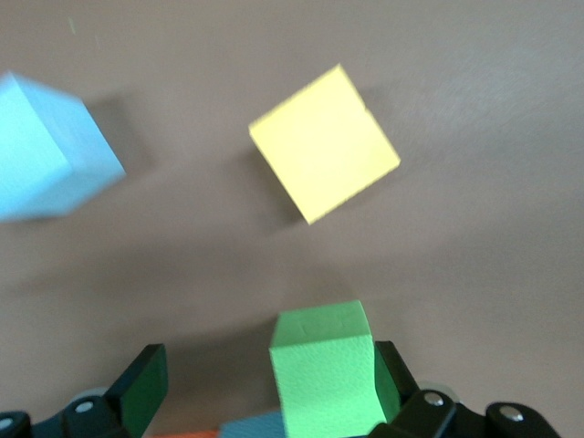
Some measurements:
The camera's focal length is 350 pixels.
Is it more than 530 mm from the camera to the spot at pixel (524, 134)? (yes/no)
Answer: No
depth from camera for the spot at pixel (89, 20)
(Unit: mm)
Answer: About 254 mm
Let me check the distance from the spot at pixel (89, 20) to the spot at pixel (438, 67). (Unit: mm)
Answer: About 251 mm
Give the 3D distance separating the spot at pixel (505, 376) and the spot at pixel (415, 300). (Unit: mm)
Answer: About 88 mm
So is the spot at pixel (505, 376) further from the camera than 550 mm, would you say? (yes/no)
Answer: No
What's the z-distance of the spot at pixel (557, 249) from the camera in mm?
Answer: About 248 mm
So how far away from us is the spot at pixel (438, 67) in this picture in mm?
Answer: About 242 mm
